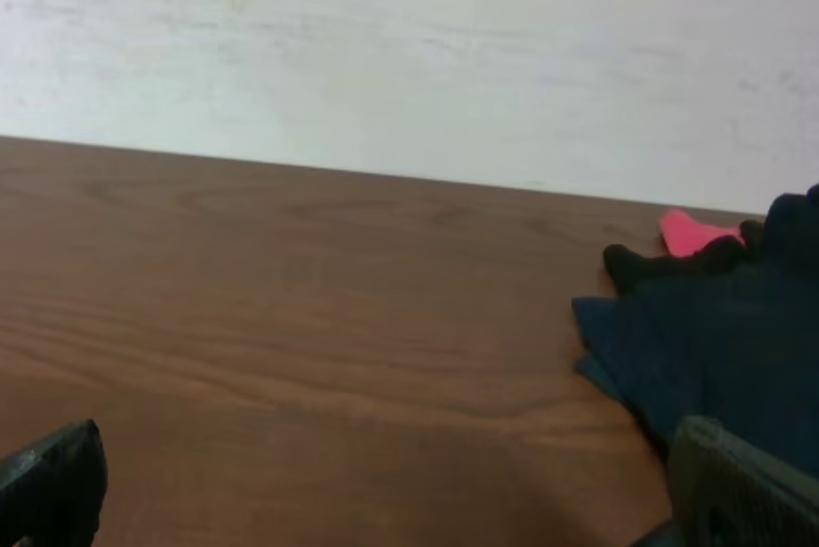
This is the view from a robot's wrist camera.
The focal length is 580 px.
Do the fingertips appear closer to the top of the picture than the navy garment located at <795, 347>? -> no
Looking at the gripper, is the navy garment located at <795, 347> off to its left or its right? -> right
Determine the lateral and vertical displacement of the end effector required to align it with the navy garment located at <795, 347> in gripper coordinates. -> 248 mm right / 122 mm down
